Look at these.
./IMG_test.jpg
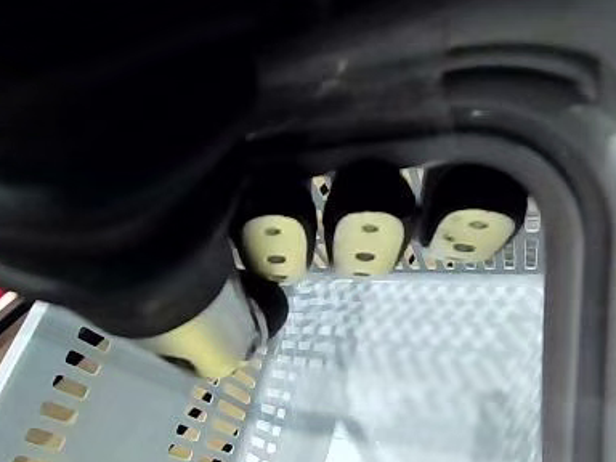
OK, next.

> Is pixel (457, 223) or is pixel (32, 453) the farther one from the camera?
pixel (32, 453)
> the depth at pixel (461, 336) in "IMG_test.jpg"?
approximately 12.7 in
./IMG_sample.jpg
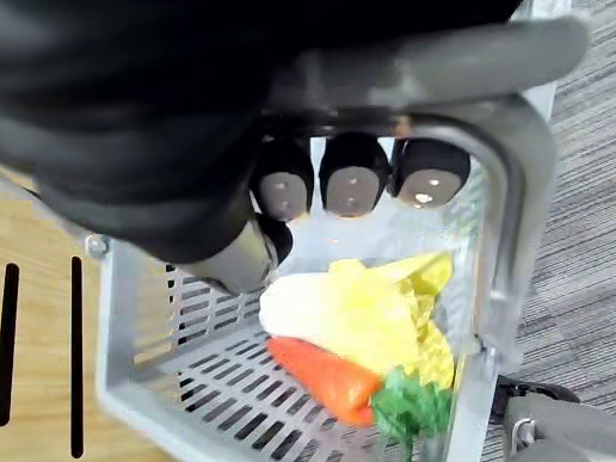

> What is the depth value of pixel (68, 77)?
approximately 1.6 in
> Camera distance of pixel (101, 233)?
approximately 2.6 in
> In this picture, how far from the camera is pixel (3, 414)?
approximately 12.7 in
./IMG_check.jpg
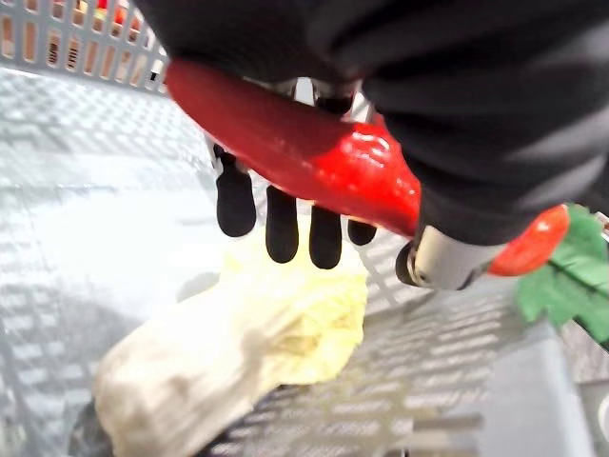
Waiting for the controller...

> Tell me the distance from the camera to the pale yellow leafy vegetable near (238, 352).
approximately 7.2 in
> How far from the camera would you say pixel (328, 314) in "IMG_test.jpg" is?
approximately 14.4 in
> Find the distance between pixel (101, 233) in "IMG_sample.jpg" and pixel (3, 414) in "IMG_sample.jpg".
approximately 15.6 in
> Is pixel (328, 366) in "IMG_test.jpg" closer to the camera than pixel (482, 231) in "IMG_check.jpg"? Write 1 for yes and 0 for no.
0
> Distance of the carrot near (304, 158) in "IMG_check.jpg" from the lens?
approximately 3.2 in
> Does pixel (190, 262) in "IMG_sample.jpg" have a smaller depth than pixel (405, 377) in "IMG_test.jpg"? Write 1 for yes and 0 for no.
1
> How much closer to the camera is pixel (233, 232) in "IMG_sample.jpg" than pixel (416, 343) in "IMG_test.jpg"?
9.8 in
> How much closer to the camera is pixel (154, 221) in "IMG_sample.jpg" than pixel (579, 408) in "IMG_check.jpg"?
2.3 in
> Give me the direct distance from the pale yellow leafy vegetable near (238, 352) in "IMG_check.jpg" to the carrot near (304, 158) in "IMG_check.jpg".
approximately 5.8 in
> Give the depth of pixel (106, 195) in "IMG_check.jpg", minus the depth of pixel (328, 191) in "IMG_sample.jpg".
5.6 in
